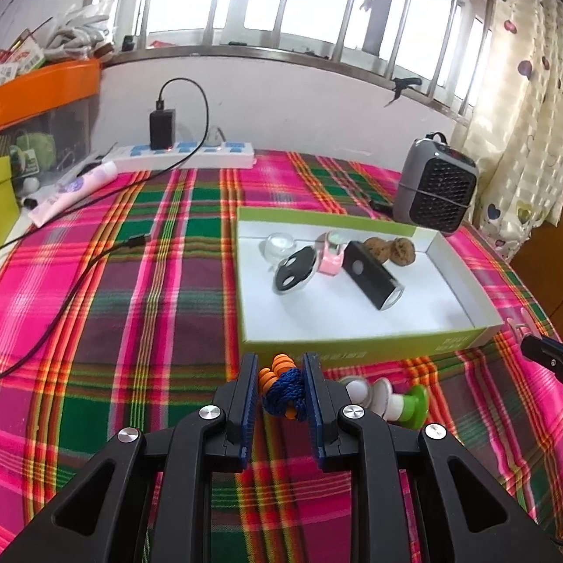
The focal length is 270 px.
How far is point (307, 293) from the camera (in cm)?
22.3
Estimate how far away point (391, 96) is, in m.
0.480
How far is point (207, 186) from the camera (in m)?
0.336
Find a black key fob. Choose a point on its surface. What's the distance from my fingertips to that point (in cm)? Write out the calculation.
Where the fingertips would meet: pixel (279, 361), depth ≈ 13.1 cm
Black key fob: pixel (297, 267), depth ≈ 20.1 cm
Ahead = object depth - fingertip depth = 20.1 - 13.1 = 7.0 cm
Right of the fingertips ≈ 1.4 cm
Down from the fingertips ≈ -5.2 cm
Straight-line distance = √(ahead² + right² + down²) = √(7.0² + 1.4² + (-5.2)²) = 8.8 cm
